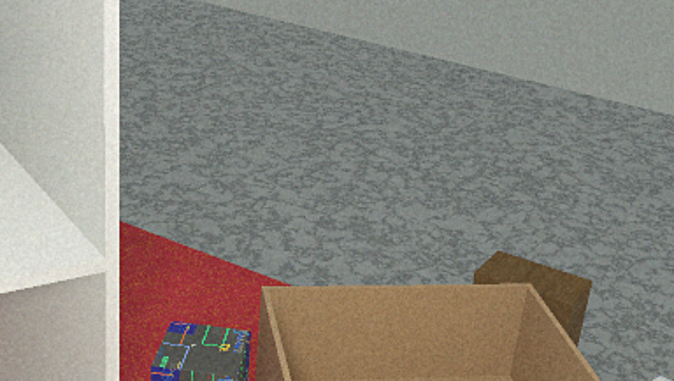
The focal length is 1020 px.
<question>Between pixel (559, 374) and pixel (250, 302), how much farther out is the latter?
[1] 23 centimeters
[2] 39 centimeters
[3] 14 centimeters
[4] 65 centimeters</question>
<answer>[1] 23 centimeters</answer>
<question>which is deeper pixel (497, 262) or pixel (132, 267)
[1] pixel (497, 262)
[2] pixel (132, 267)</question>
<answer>[1] pixel (497, 262)</answer>
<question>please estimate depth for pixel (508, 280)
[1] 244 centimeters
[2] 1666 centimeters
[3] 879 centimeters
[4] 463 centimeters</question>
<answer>[1] 244 centimeters</answer>
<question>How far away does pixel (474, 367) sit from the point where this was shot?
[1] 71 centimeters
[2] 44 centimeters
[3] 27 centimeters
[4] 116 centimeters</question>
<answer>[4] 116 centimeters</answer>
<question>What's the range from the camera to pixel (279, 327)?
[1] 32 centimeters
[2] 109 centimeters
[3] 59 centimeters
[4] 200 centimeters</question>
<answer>[2] 109 centimeters</answer>
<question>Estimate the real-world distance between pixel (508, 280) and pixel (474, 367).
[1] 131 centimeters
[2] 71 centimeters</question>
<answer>[1] 131 centimeters</answer>
